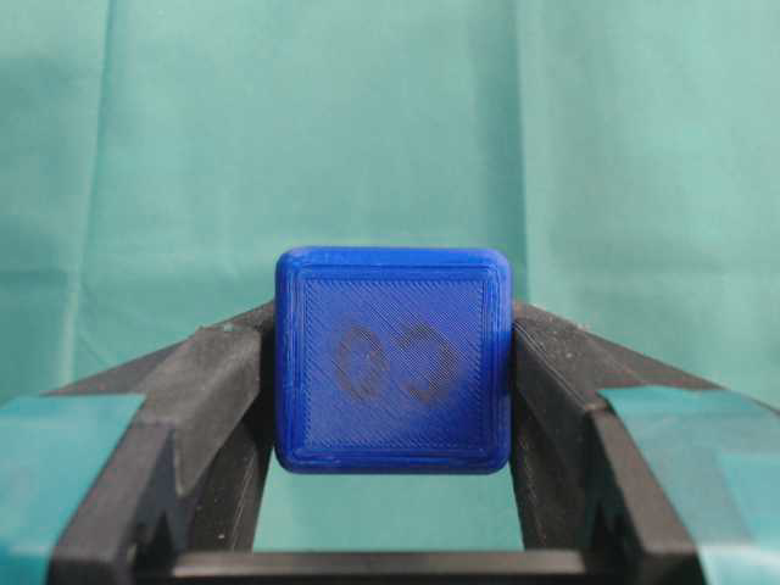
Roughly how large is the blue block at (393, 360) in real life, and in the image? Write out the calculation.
Real span ≈ 4.1 cm
Edge pixels: (276, 360), (507, 360)
Span in the image = 507 - 276 = 231 px
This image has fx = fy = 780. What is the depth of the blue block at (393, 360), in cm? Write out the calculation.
Distance from the camera = focal length * real span / span in the image = 780 * 4.1 / 231 = 13.8 cm
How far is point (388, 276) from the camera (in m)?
0.14
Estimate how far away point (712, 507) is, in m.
0.09
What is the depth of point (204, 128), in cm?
44.6
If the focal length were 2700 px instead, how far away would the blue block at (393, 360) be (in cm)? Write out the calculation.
Distance from the camera = focal length * real span / span in the image = 2700 * 4.1 / 231 = 47.9 cm
